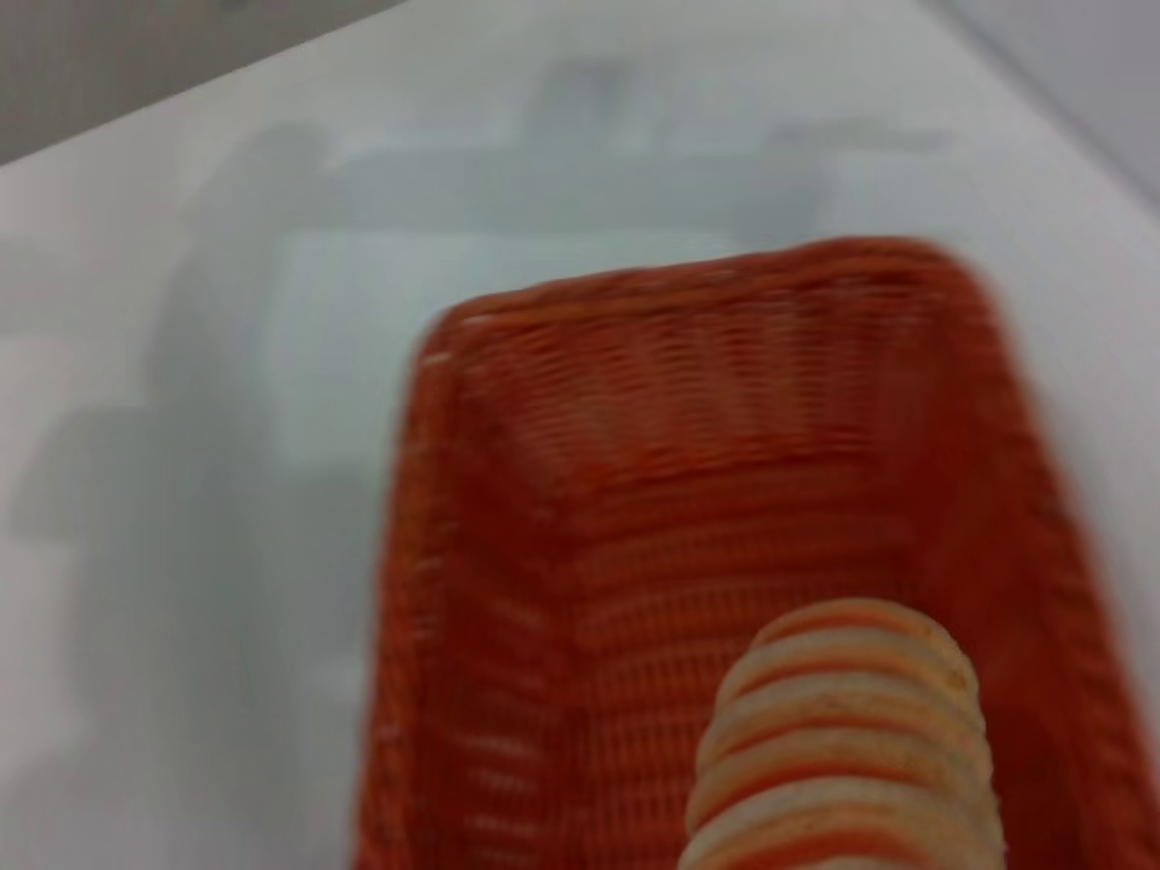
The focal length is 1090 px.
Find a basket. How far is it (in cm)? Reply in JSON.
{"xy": [725, 472], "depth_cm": 41.2}
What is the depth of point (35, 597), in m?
0.460
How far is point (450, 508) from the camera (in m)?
0.365
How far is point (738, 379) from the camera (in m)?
0.395
